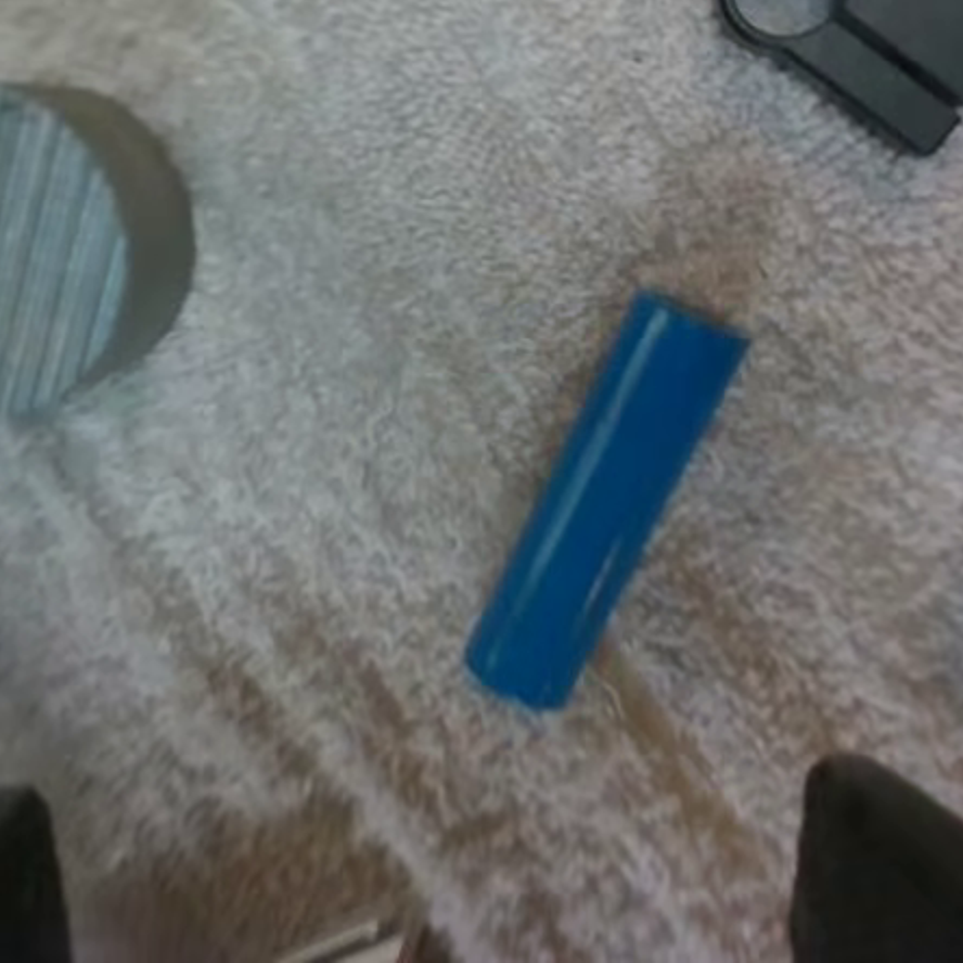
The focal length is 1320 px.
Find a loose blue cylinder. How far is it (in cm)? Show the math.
Pixel: (604, 499)
Edges: (503, 697), (696, 311)
Size in pixels = sqrt((696 - 503)^2 + (697 - 311)^2) = 432 px
Physical size ≈ 6.5 cm
Distance = focal length * physical size / size in pixels = 1320 * 6.5 / 432 = 19.9 cm
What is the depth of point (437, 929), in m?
0.233
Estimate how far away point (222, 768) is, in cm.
23.7
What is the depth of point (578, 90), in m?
0.199
